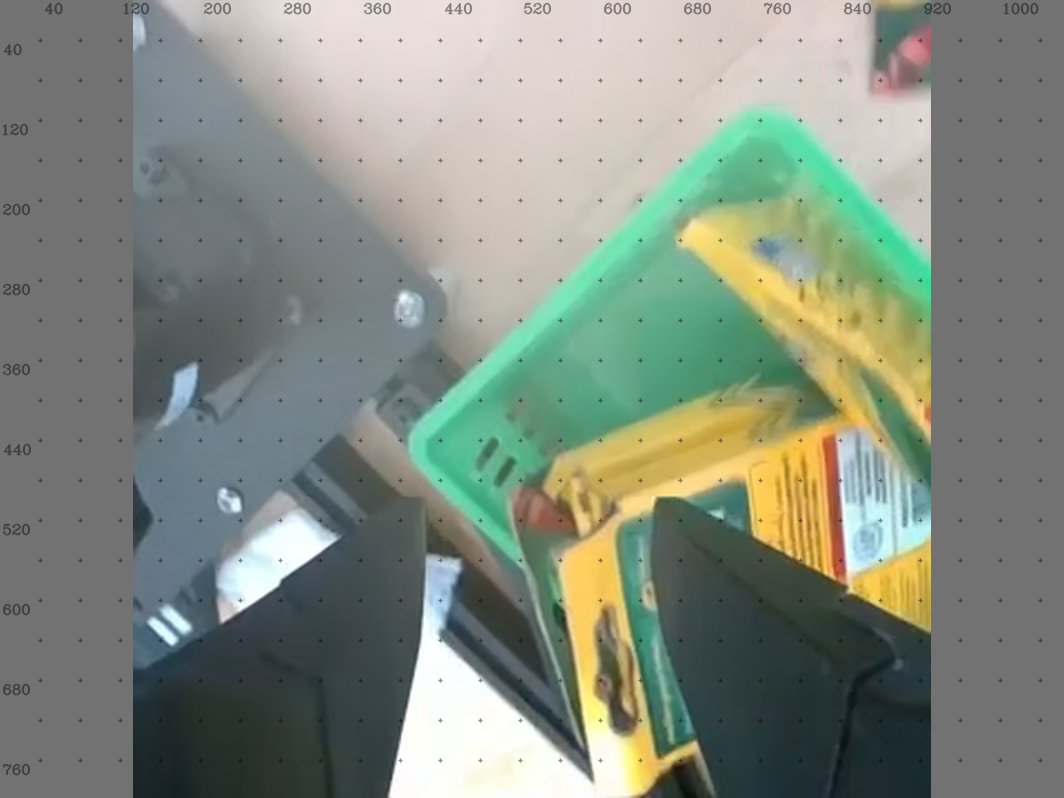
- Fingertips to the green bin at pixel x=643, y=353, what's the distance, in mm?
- The green bin at pixel x=643, y=353 is located 115 millimetres from the end effector's fingertips.
